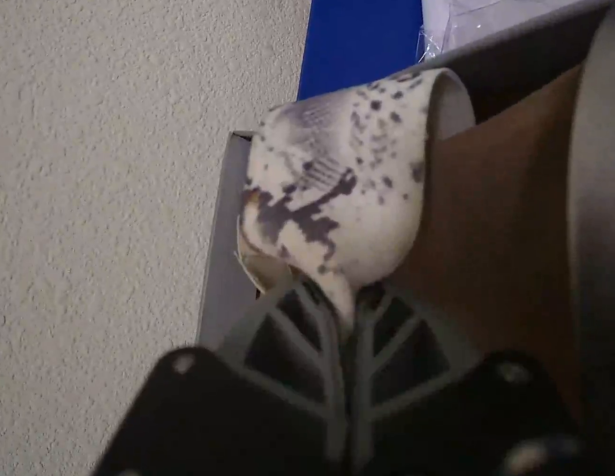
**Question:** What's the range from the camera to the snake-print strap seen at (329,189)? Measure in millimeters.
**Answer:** 104

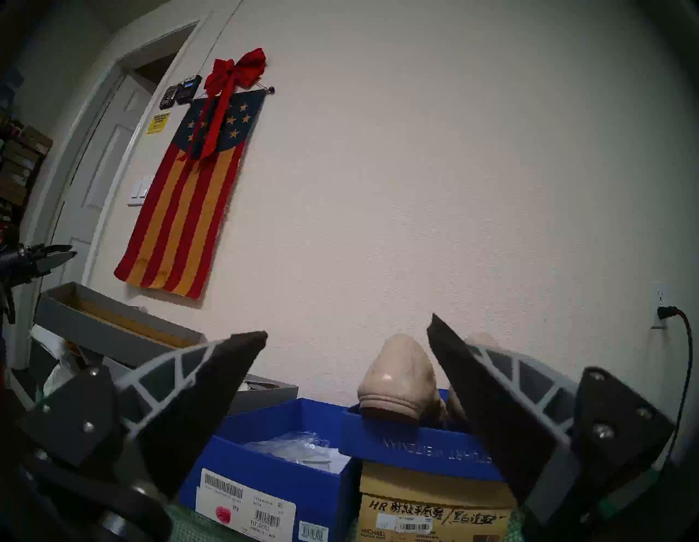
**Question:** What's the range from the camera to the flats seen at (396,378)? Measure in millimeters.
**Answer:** 195

